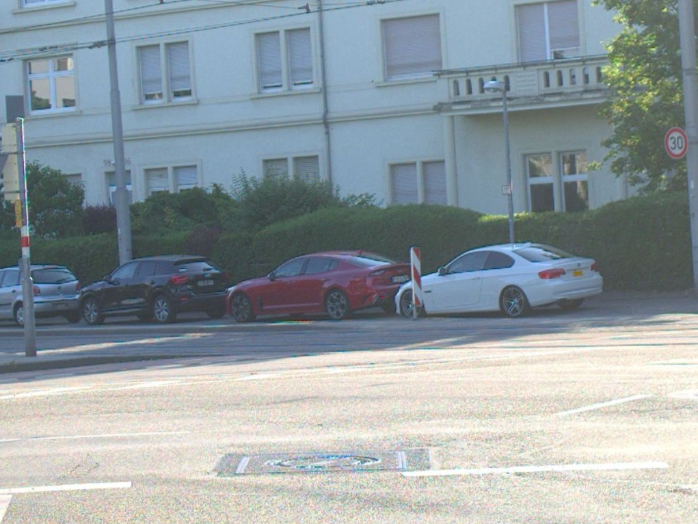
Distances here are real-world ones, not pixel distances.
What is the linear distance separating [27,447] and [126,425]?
5.01 ft

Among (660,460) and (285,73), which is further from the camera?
(285,73)

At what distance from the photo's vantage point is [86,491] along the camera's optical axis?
13077mm

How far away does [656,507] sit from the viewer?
38.8 ft

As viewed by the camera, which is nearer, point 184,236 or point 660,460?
point 660,460

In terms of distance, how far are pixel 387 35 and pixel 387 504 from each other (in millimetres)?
59426

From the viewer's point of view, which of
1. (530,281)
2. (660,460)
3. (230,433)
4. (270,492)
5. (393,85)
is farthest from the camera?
(393,85)

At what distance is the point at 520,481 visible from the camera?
13.0 metres

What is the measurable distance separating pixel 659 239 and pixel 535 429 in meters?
31.0

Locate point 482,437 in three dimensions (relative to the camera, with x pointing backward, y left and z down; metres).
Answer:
(-15.47, -0.88, 1.15)

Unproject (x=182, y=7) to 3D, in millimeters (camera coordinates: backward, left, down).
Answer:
(-74502, 5304, -8035)

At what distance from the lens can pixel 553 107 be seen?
6850 centimetres

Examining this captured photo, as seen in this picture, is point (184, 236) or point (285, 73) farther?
point (285, 73)

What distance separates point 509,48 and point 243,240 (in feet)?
51.7

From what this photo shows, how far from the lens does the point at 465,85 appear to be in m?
67.9

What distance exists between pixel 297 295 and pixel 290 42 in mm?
24034

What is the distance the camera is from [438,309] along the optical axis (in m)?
40.8

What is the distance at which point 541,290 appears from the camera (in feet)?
147

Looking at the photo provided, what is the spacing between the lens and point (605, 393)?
18.6 metres

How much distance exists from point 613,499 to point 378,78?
59.4m

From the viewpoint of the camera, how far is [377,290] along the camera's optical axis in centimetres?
4847

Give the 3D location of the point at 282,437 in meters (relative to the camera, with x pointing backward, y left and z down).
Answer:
(-16.06, 0.46, 1.20)

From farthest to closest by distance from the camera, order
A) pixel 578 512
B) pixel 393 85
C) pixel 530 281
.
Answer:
pixel 393 85 → pixel 530 281 → pixel 578 512
